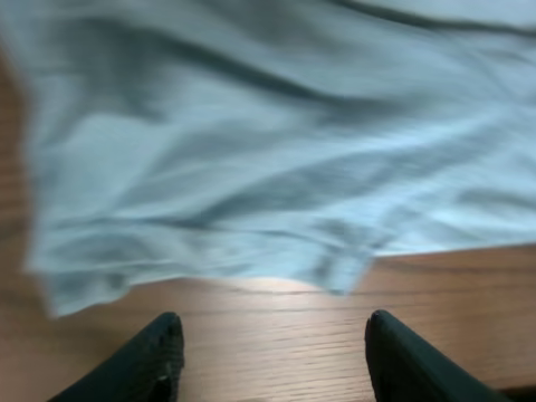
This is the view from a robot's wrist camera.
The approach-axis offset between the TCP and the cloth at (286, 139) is 9cm.
